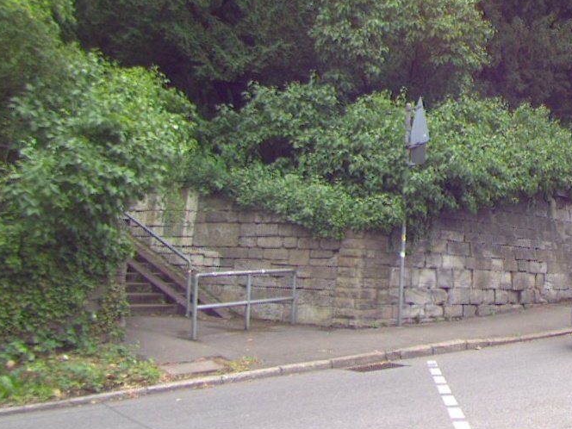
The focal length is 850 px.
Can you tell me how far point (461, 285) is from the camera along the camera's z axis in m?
15.2

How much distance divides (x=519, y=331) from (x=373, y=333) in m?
2.72

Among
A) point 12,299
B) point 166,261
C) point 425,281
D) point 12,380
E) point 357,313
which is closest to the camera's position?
point 12,380

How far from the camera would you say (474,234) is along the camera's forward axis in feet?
50.7

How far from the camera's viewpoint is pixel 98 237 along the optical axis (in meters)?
11.4

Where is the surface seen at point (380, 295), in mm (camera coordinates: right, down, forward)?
(1575, 1298, 14014)

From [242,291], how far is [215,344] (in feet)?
5.11

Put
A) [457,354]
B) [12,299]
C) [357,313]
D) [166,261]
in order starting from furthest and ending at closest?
[166,261], [357,313], [457,354], [12,299]

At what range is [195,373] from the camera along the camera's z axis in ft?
34.1

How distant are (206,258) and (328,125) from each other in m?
3.58

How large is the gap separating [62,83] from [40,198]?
3.16m

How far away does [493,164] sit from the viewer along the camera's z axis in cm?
1541

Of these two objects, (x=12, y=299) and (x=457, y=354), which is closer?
(x=12, y=299)

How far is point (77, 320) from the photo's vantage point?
37.0ft

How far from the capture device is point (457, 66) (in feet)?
53.2

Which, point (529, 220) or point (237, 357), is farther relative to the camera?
point (529, 220)

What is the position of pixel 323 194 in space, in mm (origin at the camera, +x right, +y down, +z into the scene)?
(652, -314, 14168)

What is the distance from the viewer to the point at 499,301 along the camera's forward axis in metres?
15.9

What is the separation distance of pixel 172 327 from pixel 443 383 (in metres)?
4.95

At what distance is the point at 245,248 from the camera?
49.7ft

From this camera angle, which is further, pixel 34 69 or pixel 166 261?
pixel 166 261

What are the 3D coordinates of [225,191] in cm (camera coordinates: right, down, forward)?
(-103, -38, 1567)

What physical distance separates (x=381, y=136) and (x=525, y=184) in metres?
3.48
